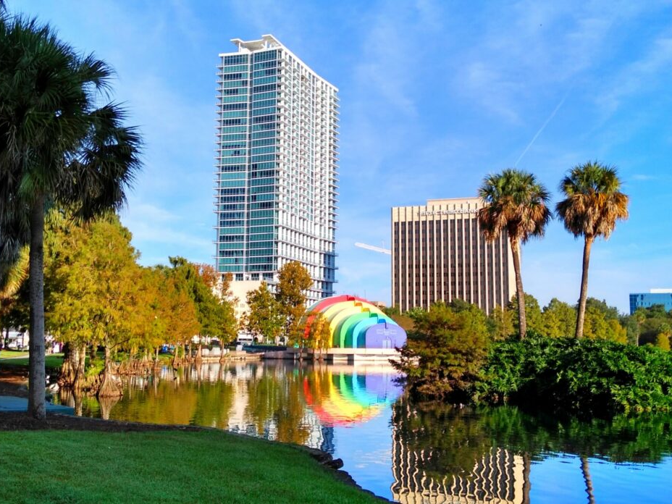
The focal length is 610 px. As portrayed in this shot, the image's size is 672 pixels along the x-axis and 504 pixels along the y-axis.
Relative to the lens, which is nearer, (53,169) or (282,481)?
(282,481)

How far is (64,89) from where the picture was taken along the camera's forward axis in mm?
13834

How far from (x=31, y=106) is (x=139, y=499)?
29.5 ft

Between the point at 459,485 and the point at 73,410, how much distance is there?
14.7m

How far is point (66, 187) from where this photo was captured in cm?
1617

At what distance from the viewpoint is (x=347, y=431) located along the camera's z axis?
22388 mm

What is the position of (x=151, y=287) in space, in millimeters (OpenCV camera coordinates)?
(-12438, 2372, 41200)

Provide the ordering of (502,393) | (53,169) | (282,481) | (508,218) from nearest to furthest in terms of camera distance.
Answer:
(282,481) < (53,169) < (502,393) < (508,218)

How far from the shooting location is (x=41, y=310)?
16109mm

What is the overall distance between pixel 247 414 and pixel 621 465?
1468 cm

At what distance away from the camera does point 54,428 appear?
49.5 ft

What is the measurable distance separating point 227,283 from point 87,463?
64901 mm

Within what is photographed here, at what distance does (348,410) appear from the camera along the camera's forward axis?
28.4 m

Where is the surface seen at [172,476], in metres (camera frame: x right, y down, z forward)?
(-2.71, 3.73, 10.12)

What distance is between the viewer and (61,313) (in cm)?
3099

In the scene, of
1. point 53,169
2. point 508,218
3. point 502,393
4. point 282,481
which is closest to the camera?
point 282,481

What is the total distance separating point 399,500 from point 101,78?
1236cm

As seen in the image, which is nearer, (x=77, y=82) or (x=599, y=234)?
(x=77, y=82)

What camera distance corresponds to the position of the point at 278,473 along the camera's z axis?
11.4m

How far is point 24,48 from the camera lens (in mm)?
13220

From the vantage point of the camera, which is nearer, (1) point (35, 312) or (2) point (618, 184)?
(1) point (35, 312)

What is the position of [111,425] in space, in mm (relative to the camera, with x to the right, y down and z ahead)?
(-6262, 4831, 17007)

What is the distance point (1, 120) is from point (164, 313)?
121ft
